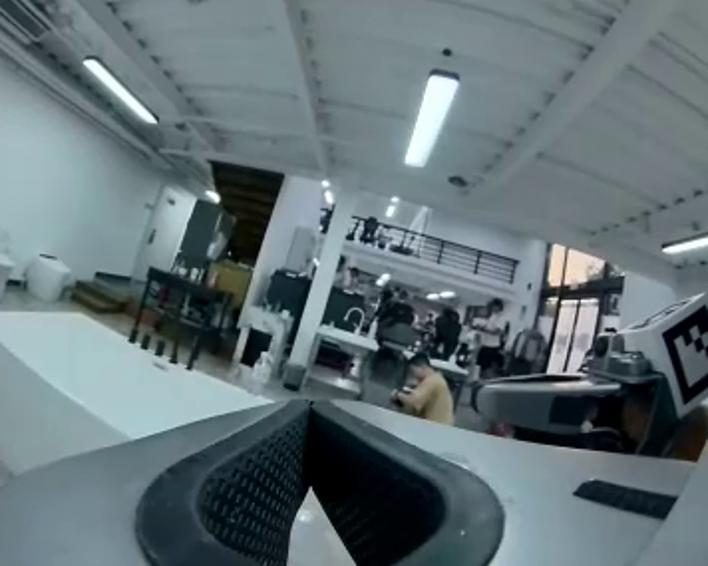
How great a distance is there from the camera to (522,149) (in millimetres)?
2438

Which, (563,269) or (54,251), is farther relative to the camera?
(563,269)

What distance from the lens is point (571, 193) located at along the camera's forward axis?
304.1 centimetres

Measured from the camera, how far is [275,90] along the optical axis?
8.452 ft

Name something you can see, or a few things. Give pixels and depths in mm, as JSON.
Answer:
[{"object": "bathtub", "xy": [78, 374], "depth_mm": 869}]

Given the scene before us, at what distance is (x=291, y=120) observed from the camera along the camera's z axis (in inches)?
121.53

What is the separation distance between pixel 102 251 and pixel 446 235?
19.528ft

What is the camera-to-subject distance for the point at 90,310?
3.217 metres

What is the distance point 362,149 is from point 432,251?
91.52 inches

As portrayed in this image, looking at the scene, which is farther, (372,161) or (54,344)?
(372,161)

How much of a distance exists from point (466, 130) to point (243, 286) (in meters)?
3.338

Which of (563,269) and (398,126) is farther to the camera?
(563,269)

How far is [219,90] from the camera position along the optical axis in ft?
8.828

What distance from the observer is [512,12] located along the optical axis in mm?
1289

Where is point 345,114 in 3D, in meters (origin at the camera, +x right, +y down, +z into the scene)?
(-0.052, -1.721, 2.792)

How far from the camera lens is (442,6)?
138.4 cm

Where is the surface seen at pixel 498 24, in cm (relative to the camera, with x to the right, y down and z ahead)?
(95.1, -153.5, 140.6)

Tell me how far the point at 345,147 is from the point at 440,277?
2.713 metres
